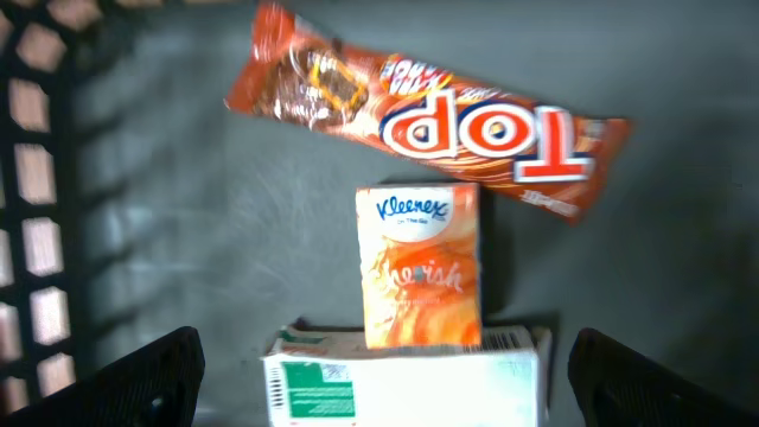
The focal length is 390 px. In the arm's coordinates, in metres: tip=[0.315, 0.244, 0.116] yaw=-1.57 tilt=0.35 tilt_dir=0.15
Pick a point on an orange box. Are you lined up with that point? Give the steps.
Orange box: at (418, 220)
Going straight down, the gripper lands at: (388, 273)
Gap right in the picture ≈ 0.012 m
Gap up in the picture ≈ 0.024 m
Picture right, in the arm's axes = (cos(yaw), sin(yaw)) = (cos(-1.57), sin(-1.57)) = (0.001, -1.000)
Picture up, in the arm's axes = (-sin(yaw), cos(yaw)) = (1.000, 0.001)
Move = gap right × picture right + gap up × picture up = 0.012 × (0.001, -1.000) + 0.024 × (1.000, 0.001) = (0.024, -0.012) m
Target = tip + move = (0.315, 0.244) + (0.024, -0.012) = (0.339, 0.232) m
Length of the move = √(0.024² + (-0.012)²) = 0.027 m
Lined up (within 0.02 m)? 0.027 ≥ 0.02, so no
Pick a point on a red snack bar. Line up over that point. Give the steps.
Red snack bar: at (388, 101)
Going straight down, the gripper lands at: (388, 273)
Gap right in the picture ≈ -0.001 m
Gap up in the picture ≈ 0.075 m
Picture right, in the arm's axes = (cos(yaw), sin(yaw)) = (cos(-1.57), sin(-1.57)) = (0.001, -1.000)
Picture up, in the arm's axes = (-sin(yaw), cos(yaw)) = (1.000, 0.001)
Move = gap right × picture right + gap up × picture up = -0.001 × (0.001, -1.000) + 0.075 × (1.000, 0.001) = (0.075, 0.001) m
Target = tip + move = (0.315, 0.244) + (0.075, 0.001) = (0.390, 0.245) m
Length of the move = √(0.075² + 0.001²) = 0.075 m
Lined up before the move (within 0.02 m)? 0.075 ≥ 0.02, so no
